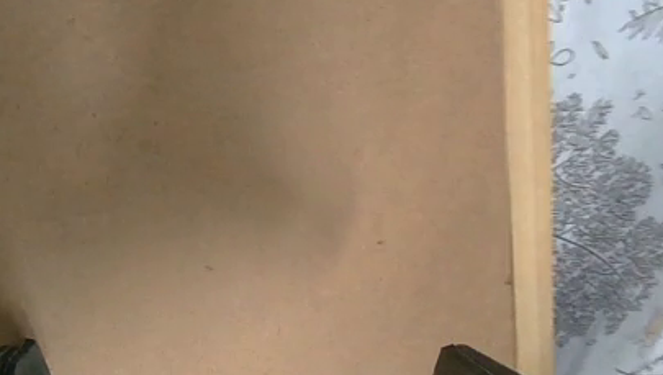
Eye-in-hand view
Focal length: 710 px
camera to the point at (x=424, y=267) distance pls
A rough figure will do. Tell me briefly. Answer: Seen from the camera, the point at (x=424, y=267) lies at a depth of 20 cm.
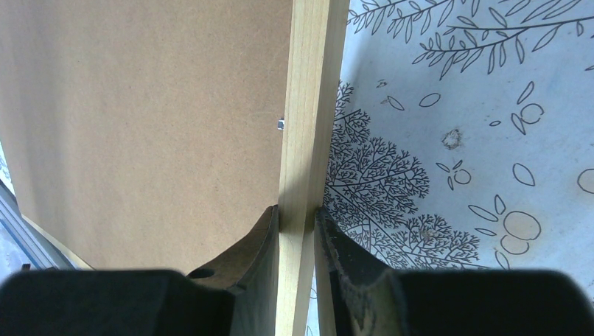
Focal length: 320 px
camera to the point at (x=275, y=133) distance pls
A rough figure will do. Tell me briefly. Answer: Seen from the camera, the point at (x=275, y=133) lies at a depth of 15 cm.
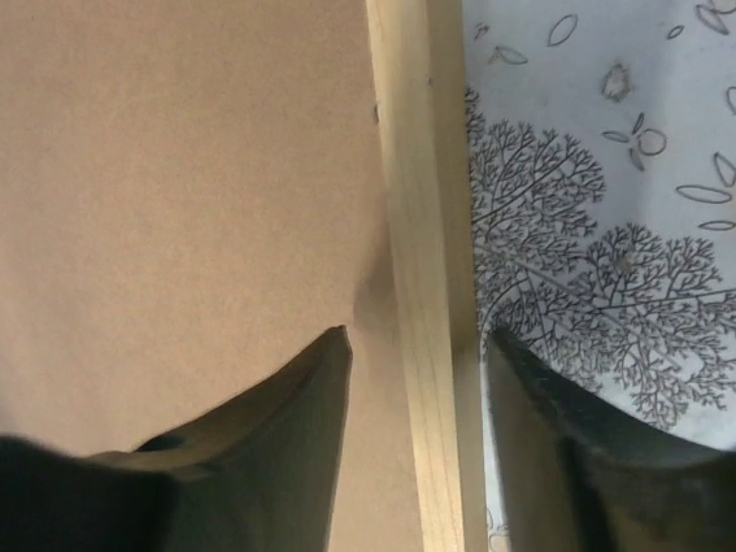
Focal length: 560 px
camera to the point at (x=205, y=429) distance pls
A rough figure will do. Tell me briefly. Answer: Seen from the camera, the point at (x=205, y=429) lies at a depth of 8 cm.
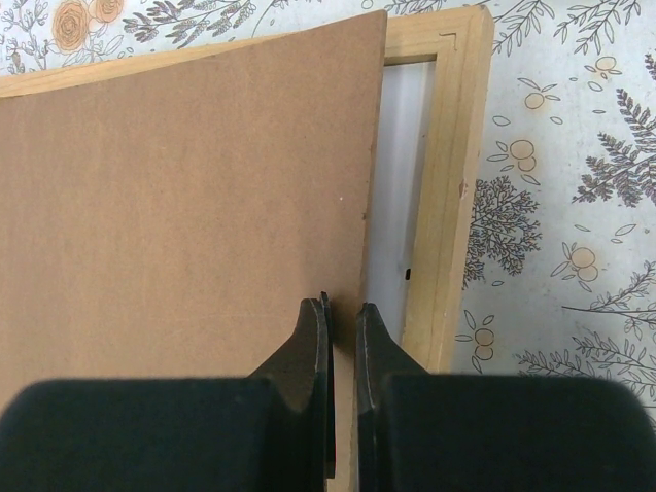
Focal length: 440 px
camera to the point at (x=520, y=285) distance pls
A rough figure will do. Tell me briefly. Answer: Seen from the camera, the point at (x=520, y=285) lies at a depth of 21 cm.
